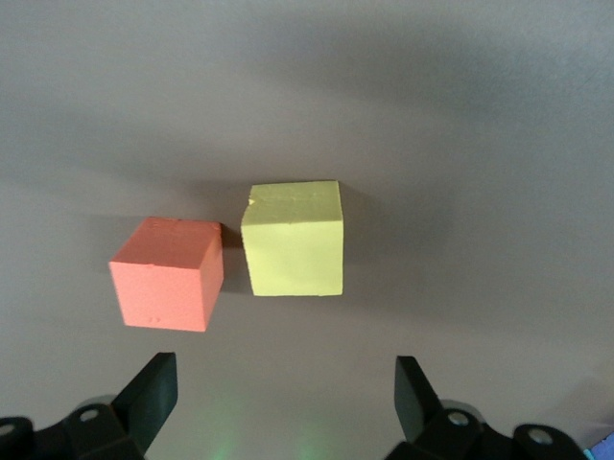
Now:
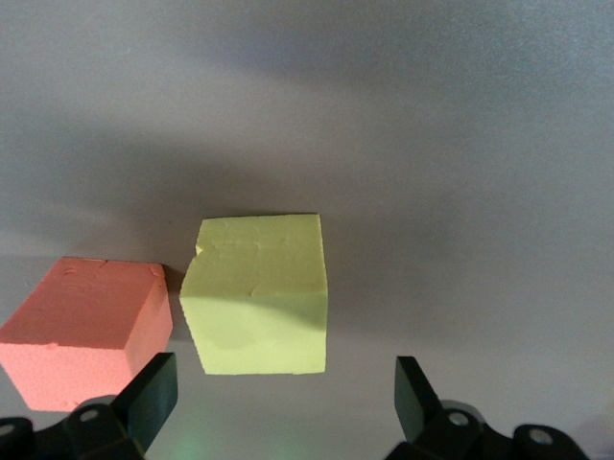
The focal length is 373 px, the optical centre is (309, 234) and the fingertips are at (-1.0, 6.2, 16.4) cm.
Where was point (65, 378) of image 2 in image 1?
[155, 294]
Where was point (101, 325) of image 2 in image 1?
[181, 255]
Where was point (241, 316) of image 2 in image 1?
[283, 239]
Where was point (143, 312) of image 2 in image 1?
[209, 251]
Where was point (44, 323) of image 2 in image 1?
[143, 252]
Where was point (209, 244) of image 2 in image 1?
[258, 198]
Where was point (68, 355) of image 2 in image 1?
[160, 273]
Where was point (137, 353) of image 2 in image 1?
[205, 279]
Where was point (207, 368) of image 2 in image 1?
[256, 289]
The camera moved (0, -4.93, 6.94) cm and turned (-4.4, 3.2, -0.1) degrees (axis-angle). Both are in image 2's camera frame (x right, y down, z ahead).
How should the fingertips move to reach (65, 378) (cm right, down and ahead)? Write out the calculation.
Same point in image 1: (155, 294)
Lens distortion: small
Corrected for the turn = (155, 294) rotated by (4.4, -3.2, 0.1) degrees = (132, 266)
Shift in y = 266 - 378 = -112 px
Pixels from centre = 266 - 234 = 32 px
Depth = (focal length * move down - pixels from centre * move ahead) / shift = (373 * (-4.93) - 32 * 6.94) / (-112) = (-1838.89 - 222.08) / (-112) = -2060.97 / (-112) = 18.4 cm
Right of the camera ~ -12.2 cm
Down from the camera ~ 7.2 cm
Offset = (right, down, depth) - fingertips = (-12.2, 7.2, 18.4) - (-1.0, 6.2, 16.4) = (-11.2, 1.0, 2.0) cm
Between the fingers? no
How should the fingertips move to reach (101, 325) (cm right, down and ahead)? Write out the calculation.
Same point in image 1: (181, 255)
Lens distortion: small
Corrected for the turn = (181, 255) rotated by (4.4, -3.2, 0.1) degrees = (157, 226)
Shift in y = 226 - 325 = -99 px
Pixels from centre = 226 - 234 = -8 px
Depth = (focal length * move down - pixels from centre * move ahead) / shift = (373 * (-4.93) - (-8) * 6.94) / (-99) = (-1838.89 - (-55.52)) / (-99) = -1783.37 / (-99) = 18.0 cm
Right of the camera ~ -10.2 cm
Down from the camera ~ 4.5 cm
Offset = (right, down, depth) - fingertips = (-10.2, 4.5, 18.0) - (-1.0, 6.2, 16.4) = (-9.2, -1.7, 1.6) cm
Between the fingers? no
